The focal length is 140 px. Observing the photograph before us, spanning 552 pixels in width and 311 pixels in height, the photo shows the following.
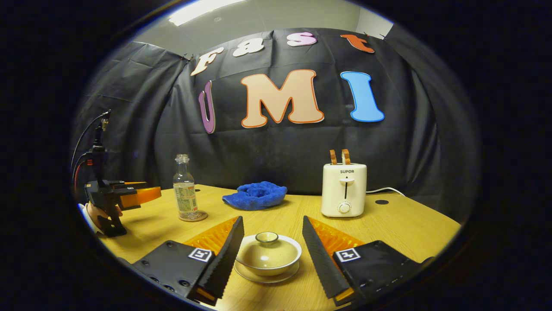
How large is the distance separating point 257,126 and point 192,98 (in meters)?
0.553

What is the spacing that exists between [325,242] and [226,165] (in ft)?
2.265

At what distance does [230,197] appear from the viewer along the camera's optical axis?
47.1cm

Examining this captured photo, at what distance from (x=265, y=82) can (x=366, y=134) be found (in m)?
0.573

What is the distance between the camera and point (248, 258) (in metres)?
0.124

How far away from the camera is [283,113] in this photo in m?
0.614

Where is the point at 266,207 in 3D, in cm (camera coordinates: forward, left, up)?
(47.0, 3.6, -19.9)

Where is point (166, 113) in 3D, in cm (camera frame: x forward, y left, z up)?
(80.5, 89.7, 42.1)

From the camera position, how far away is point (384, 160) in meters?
0.489

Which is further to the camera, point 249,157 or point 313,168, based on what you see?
point 249,157

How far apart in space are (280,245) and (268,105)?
2.088 ft

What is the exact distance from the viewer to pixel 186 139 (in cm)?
74.9

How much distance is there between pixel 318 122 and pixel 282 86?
274 mm

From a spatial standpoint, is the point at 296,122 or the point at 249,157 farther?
the point at 249,157

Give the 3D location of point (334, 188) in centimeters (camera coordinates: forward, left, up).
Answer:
(36.8, -16.8, -9.9)

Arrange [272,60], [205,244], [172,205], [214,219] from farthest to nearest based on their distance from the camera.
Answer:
[272,60], [172,205], [214,219], [205,244]

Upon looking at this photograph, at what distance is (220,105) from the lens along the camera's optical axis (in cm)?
67.2

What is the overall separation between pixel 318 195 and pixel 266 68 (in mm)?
823

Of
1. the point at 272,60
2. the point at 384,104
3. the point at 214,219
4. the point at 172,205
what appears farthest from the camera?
the point at 272,60

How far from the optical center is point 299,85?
58.5 cm

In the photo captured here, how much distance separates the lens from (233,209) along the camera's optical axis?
1.451ft

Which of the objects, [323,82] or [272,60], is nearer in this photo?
[323,82]

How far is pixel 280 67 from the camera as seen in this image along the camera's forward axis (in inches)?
23.94
